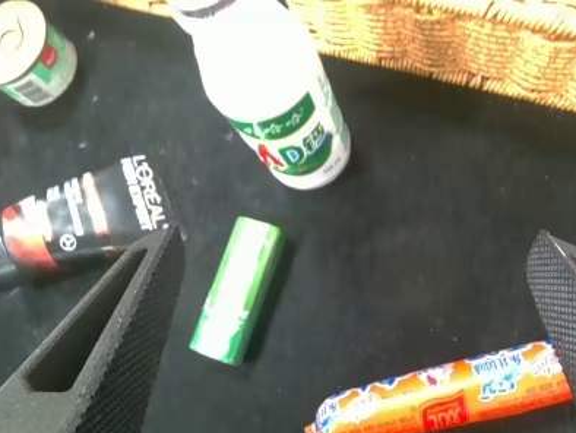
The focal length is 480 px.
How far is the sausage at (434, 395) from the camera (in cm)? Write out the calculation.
Physical size: about 2.9 cm
Endpoints: (428, 369), (443, 429)
Apparent size = sqrt((443 - 428)^2 + (429 - 369)^2) = 62 px
Depth = focal length * physical size / apparent size = 480 * 2.9 / 62 = 22.5 cm
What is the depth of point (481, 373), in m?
0.223
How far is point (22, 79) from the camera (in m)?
0.332
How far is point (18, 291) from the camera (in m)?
0.337
